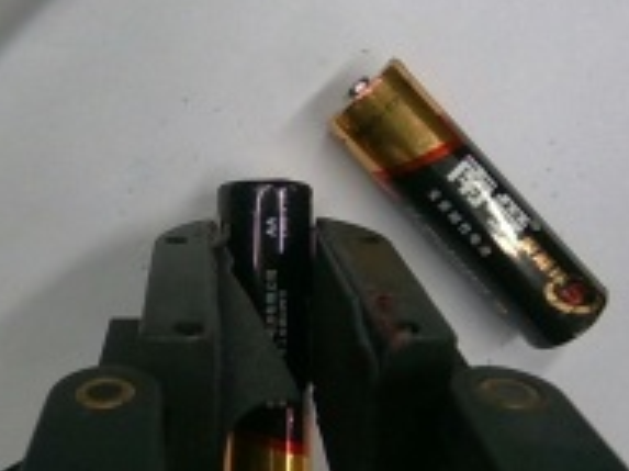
[request] What's the range from the camera to the black-and-gold AA battery at [274, 261], in centimetres? Answer in JSON.
[reply] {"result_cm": 8.8}
[request] How far back from the lens is the spot at [317, 347], in centimetres? Answer in JSON.
[reply] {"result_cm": 8.8}
[request] Looking at this photo, what's the depth of the spot at [495, 436], in centimetres? Answer in JSON.
[reply] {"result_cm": 6.3}
[request] Check if the spot at [251, 116] is closer to camera than the spot at [146, 449]. Answer in JSON.
[reply] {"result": false}
